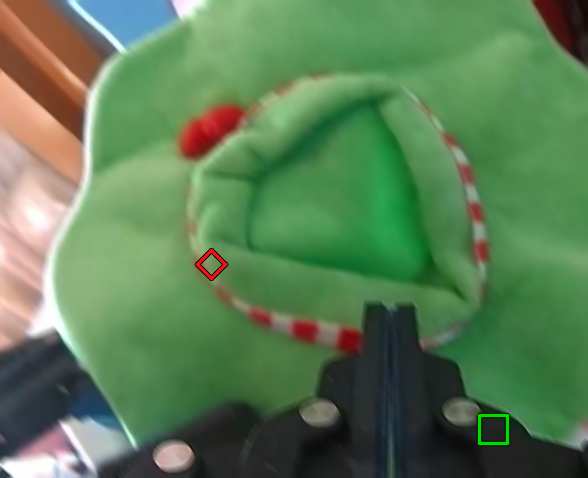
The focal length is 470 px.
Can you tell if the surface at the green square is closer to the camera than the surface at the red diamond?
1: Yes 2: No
1
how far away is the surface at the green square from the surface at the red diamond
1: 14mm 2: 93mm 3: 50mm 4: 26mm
2
